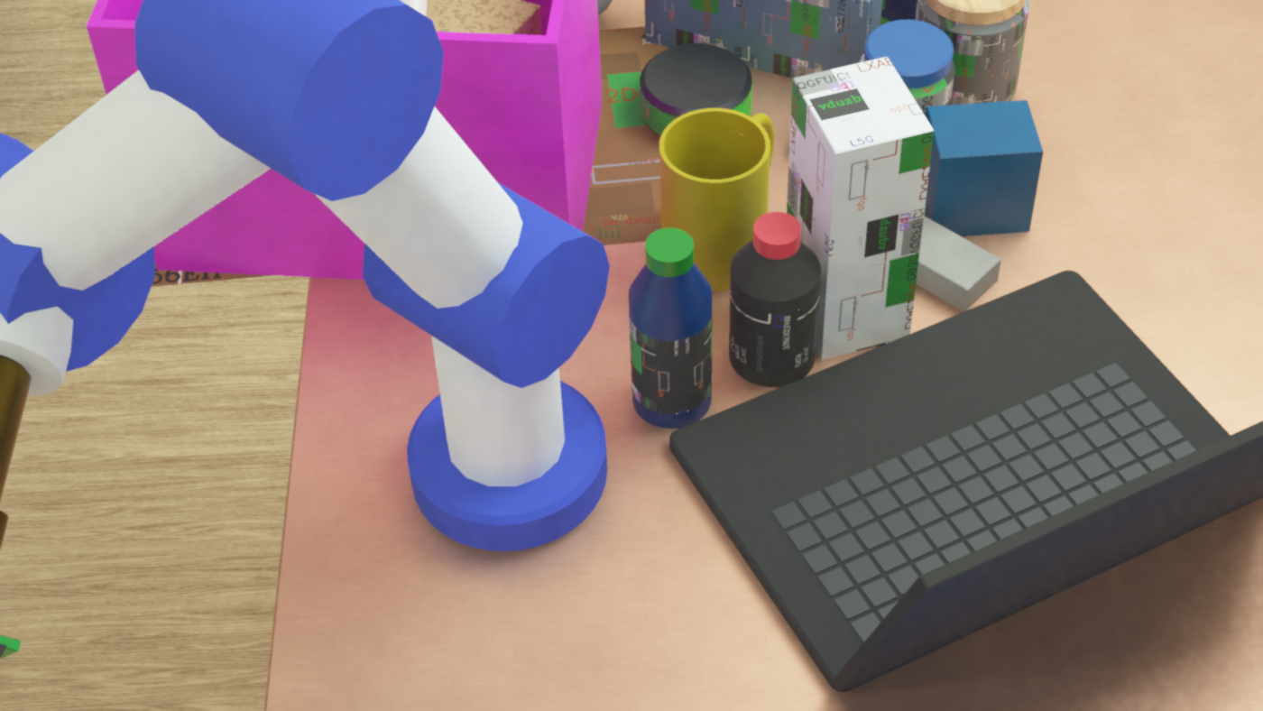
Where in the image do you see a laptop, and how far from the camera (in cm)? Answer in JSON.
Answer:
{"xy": [963, 475], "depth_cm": 125.0}

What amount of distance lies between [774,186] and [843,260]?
0.646 feet

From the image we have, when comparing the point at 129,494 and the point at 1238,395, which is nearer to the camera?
the point at 1238,395

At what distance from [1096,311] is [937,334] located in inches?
4.38

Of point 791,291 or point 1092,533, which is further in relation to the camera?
point 791,291

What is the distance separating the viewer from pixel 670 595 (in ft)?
3.967

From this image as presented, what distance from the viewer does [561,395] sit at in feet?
4.179

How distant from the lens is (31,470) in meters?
2.178

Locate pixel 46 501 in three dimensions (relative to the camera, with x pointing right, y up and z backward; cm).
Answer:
(-63.8, -15.9, -214.8)

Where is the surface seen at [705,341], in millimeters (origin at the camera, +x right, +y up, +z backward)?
(47, 9, -1251)

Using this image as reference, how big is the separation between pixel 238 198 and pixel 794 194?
1.245 feet

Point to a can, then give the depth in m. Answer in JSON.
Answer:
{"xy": [693, 83], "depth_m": 1.477}

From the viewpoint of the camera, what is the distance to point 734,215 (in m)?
1.328

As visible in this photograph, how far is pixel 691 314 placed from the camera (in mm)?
1224

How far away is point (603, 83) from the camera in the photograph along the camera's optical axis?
1.534m

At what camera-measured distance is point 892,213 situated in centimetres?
124.9

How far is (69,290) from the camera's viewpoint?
3.395 ft

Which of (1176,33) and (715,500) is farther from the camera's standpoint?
(1176,33)

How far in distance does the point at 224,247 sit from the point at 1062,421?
588 mm
